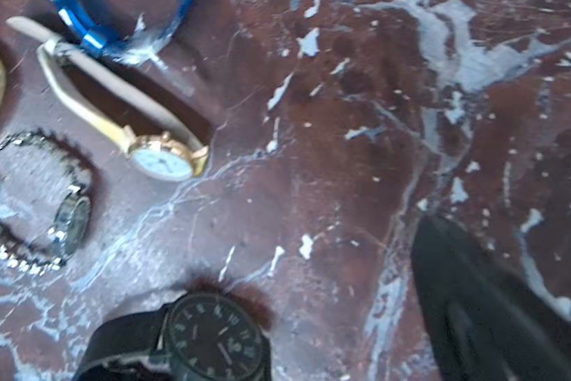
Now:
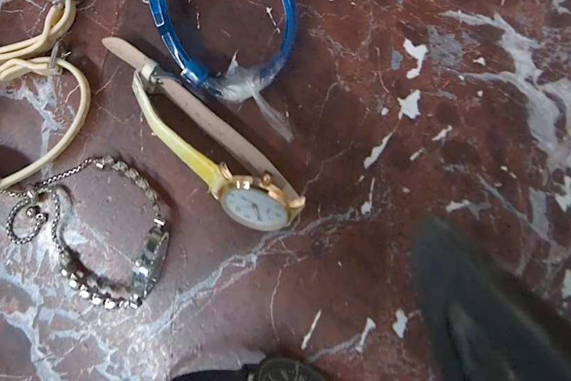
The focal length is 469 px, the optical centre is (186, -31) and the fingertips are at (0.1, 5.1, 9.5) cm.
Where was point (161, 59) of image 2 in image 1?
[66, 32]
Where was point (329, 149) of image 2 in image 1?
[235, 96]
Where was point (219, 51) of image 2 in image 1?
[125, 15]
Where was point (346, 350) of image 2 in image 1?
[259, 276]
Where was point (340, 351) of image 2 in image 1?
[254, 278]
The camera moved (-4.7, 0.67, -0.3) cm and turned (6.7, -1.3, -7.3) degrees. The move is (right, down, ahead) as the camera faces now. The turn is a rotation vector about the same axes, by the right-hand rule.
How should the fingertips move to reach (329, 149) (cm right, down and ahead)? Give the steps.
Same point in image 1: (235, 96)
Lens distortion: small
With the camera's turn undone = (235, 96) rotated by (-6.7, 1.3, 7.3) degrees = (227, 164)
Disparity in x = 227 - 329 = -102 px
Pixels from centre = 227 - 186 = 41 px
Depth = (focal length × move right - pixels from centre × move ahead) / disparity = (469 × (-4.7) - 41 × (-0.3)) / (-102) = (-2204.3 - (-12.3)) / (-102) = -2192 / (-102) = 21.5 cm
Right of the camera ≈ 6.6 cm
Down from the camera ≈ 7.7 cm
From the fingertips = (right, down, depth) - fingertips = (6.6, 7.7, 21.5) - (0.1, 5.1, 9.5) = (6.5, 2.6, 12.0) cm
Would the fingertips close on that exact spot? no
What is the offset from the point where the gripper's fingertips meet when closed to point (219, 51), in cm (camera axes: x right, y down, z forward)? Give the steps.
Same point in image 1: (125, 15)
Lens distortion: small
With the camera's turn undone = (125, 15) rotated by (-6.7, 1.3, 7.3) degrees = (126, 63)
Disparity in x = 126 - 219 = -93 px
Pixels from centre = 126 - 186 = -60 px
Depth = (focal length × move right - pixels from centre × move ahead) / disparity = (469 × (-4.7) - (-60) × (-0.3)) / (-93) = (-2204.3 - 18) / (-93) = -2222.3 / (-93) = 23.9 cm
Right of the camera ≈ 1.7 cm
Down from the camera ≈ 3.9 cm
From the fingertips = (right, down, depth) - fingertips = (1.7, 3.9, 23.9) - (0.1, 5.1, 9.5) = (1.6, -1.2, 14.4) cm
Would the fingertips close on that exact spot? no
